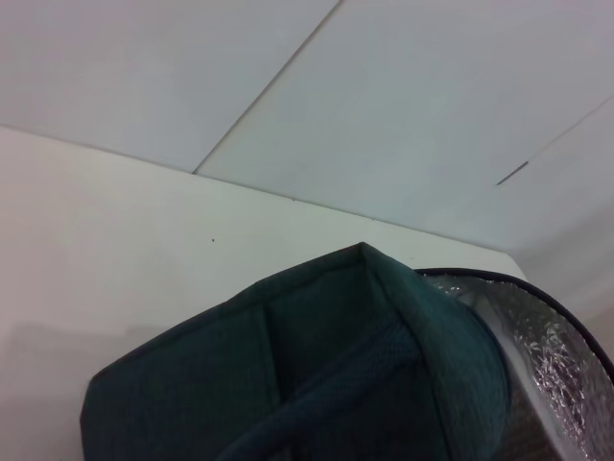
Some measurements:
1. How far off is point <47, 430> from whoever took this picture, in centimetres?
Approx. 28.7 centimetres
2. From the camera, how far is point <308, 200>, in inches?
Approx. 23.0 inches
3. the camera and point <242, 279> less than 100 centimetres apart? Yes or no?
Yes
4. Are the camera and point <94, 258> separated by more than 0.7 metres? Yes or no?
No
